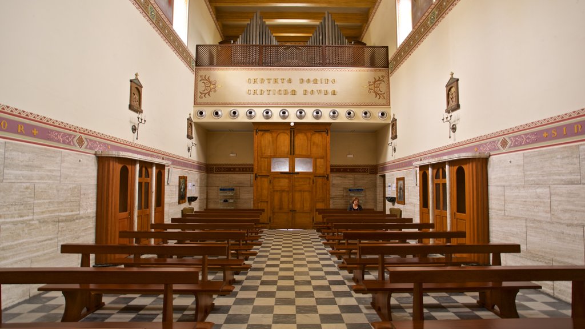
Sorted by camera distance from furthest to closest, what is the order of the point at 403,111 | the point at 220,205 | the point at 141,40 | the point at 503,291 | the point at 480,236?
the point at 220,205
the point at 403,111
the point at 141,40
the point at 480,236
the point at 503,291

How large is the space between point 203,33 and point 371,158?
27.7 feet

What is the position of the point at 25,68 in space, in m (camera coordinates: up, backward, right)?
(1.28, -4.62, -3.56)

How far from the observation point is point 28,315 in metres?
4.00

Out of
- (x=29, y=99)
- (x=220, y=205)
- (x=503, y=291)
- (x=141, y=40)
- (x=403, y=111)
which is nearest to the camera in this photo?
(x=503, y=291)

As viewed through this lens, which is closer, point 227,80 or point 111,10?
point 111,10

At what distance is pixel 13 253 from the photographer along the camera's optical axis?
4363mm

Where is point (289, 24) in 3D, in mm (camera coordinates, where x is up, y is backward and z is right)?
(6891, -17031, -154)

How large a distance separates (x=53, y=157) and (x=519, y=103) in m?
7.26

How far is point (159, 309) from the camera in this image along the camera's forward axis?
4.26m

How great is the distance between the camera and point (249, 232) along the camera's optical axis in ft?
30.7

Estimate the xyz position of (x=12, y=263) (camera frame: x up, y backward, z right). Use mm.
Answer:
(-1235, -4344, -3505)

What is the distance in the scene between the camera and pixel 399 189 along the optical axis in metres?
11.2

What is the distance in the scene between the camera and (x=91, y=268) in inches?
111

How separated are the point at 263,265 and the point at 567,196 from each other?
16.3 ft

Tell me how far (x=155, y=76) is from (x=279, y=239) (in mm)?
5739

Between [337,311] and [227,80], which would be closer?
[337,311]

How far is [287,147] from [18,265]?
380 inches

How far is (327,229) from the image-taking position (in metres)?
9.80

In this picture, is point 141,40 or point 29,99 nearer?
point 29,99

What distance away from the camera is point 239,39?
1371 cm

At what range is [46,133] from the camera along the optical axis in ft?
16.5

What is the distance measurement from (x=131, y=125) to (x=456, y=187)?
7.12 meters
